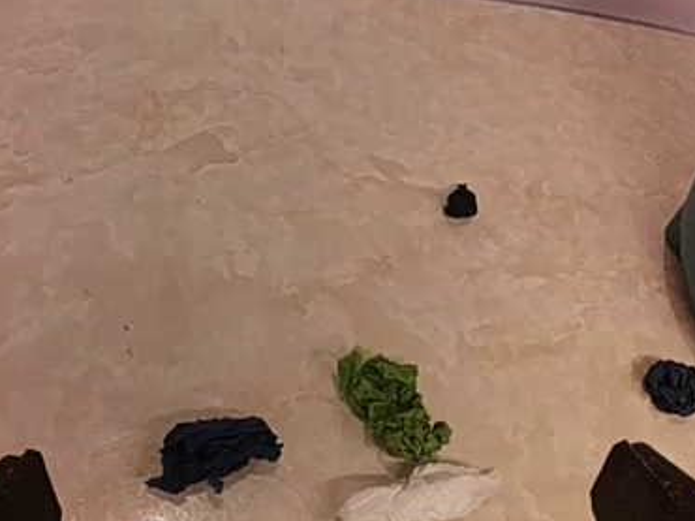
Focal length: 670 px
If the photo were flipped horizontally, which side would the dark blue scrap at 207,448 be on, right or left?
right
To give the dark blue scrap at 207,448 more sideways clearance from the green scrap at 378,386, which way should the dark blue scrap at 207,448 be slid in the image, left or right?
left
